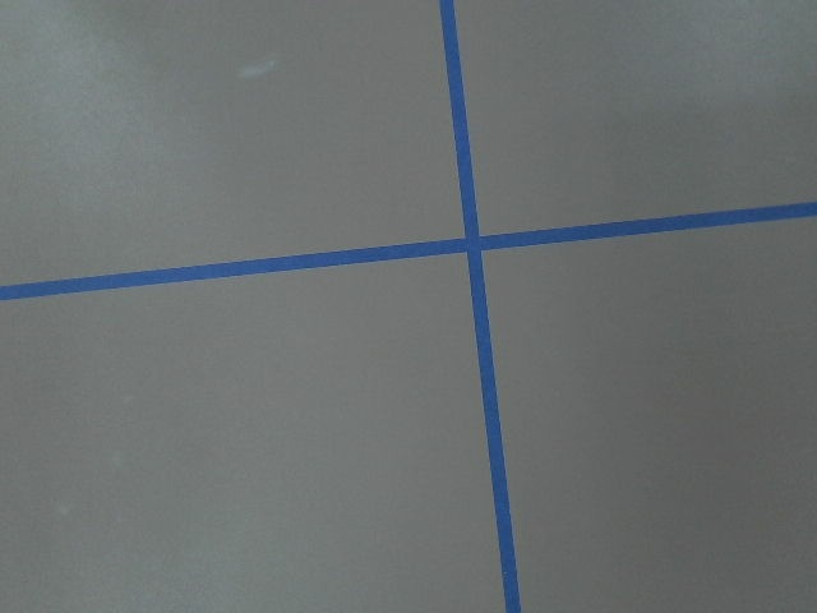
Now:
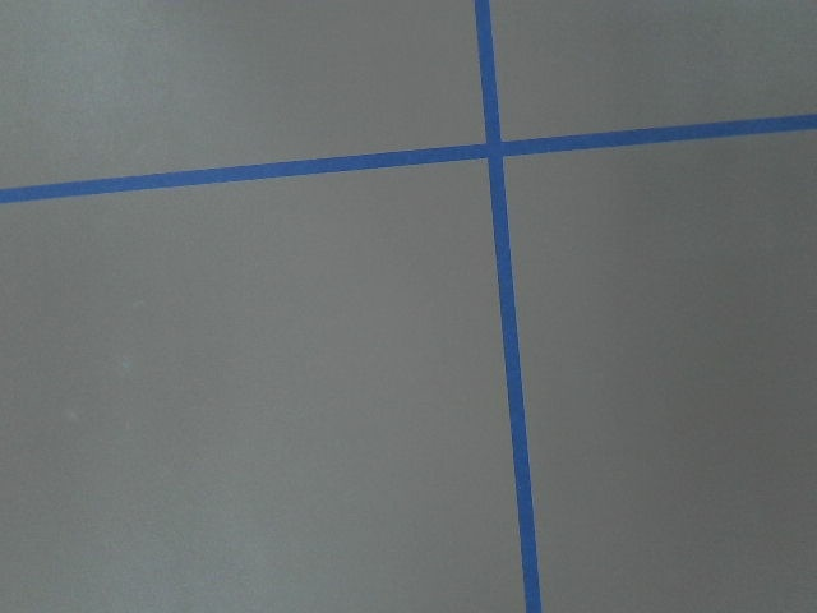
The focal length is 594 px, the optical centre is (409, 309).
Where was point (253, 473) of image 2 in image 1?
[244, 564]
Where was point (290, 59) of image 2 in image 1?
[275, 159]
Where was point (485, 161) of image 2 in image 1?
[464, 255]
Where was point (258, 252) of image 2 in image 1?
[247, 346]
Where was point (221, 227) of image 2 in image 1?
[210, 323]
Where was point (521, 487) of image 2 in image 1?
[508, 571]
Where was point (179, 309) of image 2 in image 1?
[169, 404]
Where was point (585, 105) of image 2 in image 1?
[558, 200]
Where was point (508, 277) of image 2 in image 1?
[490, 366]
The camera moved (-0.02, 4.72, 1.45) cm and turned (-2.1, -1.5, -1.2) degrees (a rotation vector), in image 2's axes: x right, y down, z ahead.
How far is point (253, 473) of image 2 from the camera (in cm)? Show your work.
In image 1: (244, 564)
Lens distortion: small
With the camera's turn undone = (244, 564) rotated by (2.1, 1.5, 1.2) degrees = (258, 534)
Parallax in y = 534 - 473 = 61 px
Pixels from centre = 534 - 309 = 225 px
Depth = (focal length × move down - pixels from centre × move ahead) / parallax = (594 × 4.72 - 225 × 1.45) / 61 = (2803.68 - 326.25) / 61 = 2477.43 / 61 = 40.6 cm
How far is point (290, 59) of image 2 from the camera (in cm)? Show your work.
In image 1: (275, 159)
Lens distortion: small
With the camera's turn undone = (275, 159) rotated by (2.1, 1.5, 1.2) degrees = (293, 134)
Parallax in y = 134 - 59 = 75 px
Pixels from centre = 134 - 309 = -175 px
Depth = (focal length × move down - pixels from centre × move ahead) / parallax = (594 × 4.72 - (-175) × 1.45) / 75 = (2803.68 - (-253.75)) / 75 = 3057.43 / 75 = 40.8 cm
